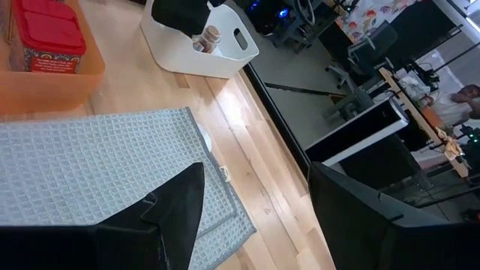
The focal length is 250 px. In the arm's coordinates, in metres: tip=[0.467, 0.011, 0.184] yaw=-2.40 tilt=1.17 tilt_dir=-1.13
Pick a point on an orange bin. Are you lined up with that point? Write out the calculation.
Orange bin: pixel (34, 92)
Going straight down, the gripper lands at: (133, 262)
Error right in the image ≈ -0.135 m
Error up in the image ≈ 0.115 m
Image right, in the arm's axes = (cos(yaw), sin(yaw)) = (cos(-2.40), sin(-2.40)) = (-0.737, -0.675)
Image up, in the arm's axes = (-sin(yaw), cos(yaw)) = (0.675, -0.737)
Move = error right × image right + error up × image up = -0.135 × (-0.737, -0.675) + 0.115 × (0.675, -0.737) = (0.177, 0.006) m
Target = tip + move = (0.467, 0.011) + (0.177, 0.006) = (0.644, 0.017) m
Length of the move = √(0.177² + 0.006²) = 0.177 m
Lined up (within 0.02 m)? 0.177 ≥ 0.02, so no
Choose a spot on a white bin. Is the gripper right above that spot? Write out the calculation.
White bin: pixel (175, 55)
Going straight down, the gripper lands at: (133, 262)
Error right in the image ≈ -0.024 m (measured in the arm's xy plane; from this camera angle, the point appears right of the landing spot)
Error up in the image ≈ 0.289 m
Image right, in the arm's axes = (cos(yaw), sin(yaw)) = (cos(-2.40), sin(-2.40)) = (-0.737, -0.675)
Image up, in the arm's axes = (-sin(yaw), cos(yaw)) = (0.675, -0.737)
Move = error right × image right + error up × image up = -0.024 × (-0.737, -0.675) + 0.289 × (0.675, -0.737) = (0.213, -0.197) m
Target = tip + move = (0.467, 0.011) + (0.213, -0.197) = (0.680, -0.186) m
Length of the move = √(0.213² + (-0.197)²) = 0.290 m
Lined up (within 0.02 m)? 0.290 ≥ 0.02, so no
